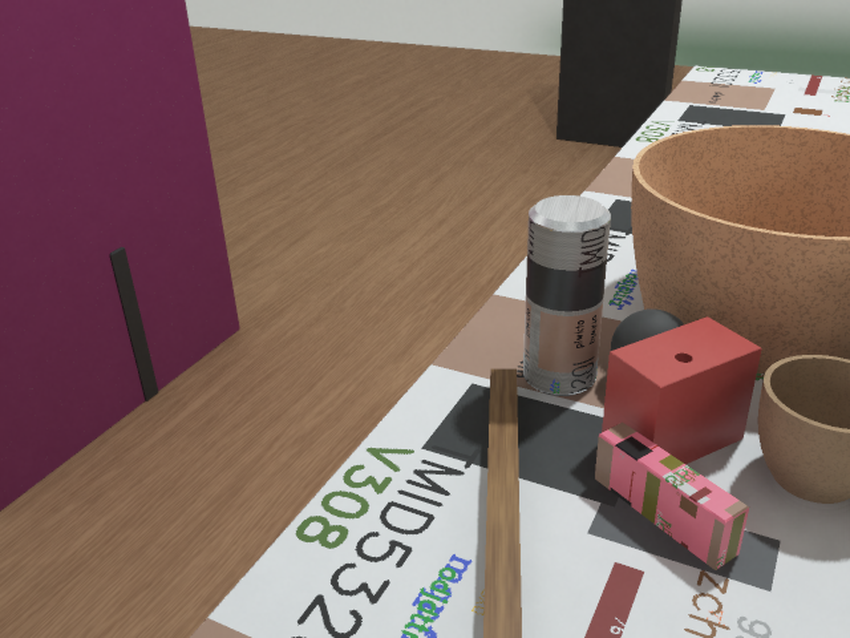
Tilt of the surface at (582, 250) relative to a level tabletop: 90°
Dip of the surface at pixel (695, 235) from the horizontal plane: 87°
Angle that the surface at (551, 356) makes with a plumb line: 0°
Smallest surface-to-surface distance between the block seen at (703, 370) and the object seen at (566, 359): 5 cm
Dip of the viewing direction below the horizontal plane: 30°
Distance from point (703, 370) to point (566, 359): 10 cm
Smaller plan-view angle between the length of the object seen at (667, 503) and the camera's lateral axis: 56°
